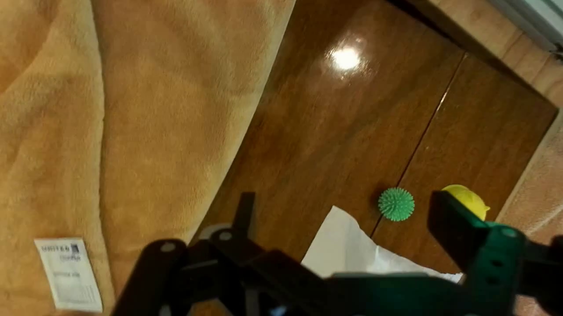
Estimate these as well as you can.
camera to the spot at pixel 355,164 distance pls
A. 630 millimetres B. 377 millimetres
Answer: B
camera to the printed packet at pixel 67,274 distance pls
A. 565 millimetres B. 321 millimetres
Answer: B
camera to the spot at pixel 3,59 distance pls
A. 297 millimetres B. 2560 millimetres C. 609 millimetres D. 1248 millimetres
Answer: A
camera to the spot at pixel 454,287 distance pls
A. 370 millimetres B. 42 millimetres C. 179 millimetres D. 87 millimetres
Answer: D
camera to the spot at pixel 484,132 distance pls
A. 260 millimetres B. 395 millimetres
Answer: B
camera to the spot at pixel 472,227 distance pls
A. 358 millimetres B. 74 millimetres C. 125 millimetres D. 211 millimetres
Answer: C
